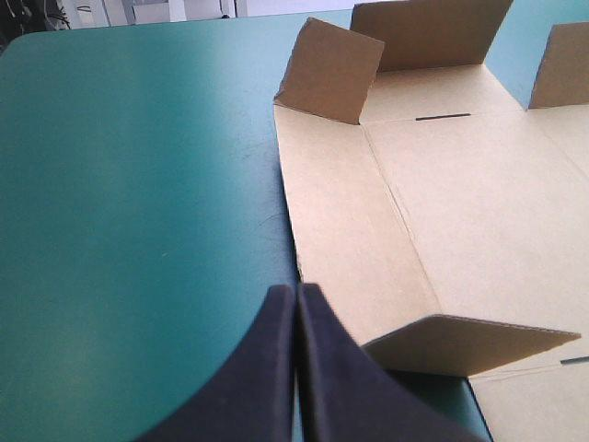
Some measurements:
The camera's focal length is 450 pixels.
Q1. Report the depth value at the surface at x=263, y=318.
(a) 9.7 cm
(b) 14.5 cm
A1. a

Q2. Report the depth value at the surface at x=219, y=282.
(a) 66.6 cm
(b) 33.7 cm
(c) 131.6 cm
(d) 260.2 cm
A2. b

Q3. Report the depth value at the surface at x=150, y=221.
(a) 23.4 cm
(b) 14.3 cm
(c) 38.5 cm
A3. c

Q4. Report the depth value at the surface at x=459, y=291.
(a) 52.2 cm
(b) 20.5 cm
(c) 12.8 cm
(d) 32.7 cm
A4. d

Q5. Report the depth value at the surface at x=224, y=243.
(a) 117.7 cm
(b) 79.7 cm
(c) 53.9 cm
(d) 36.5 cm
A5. d

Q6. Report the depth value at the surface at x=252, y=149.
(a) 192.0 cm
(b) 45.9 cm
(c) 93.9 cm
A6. b

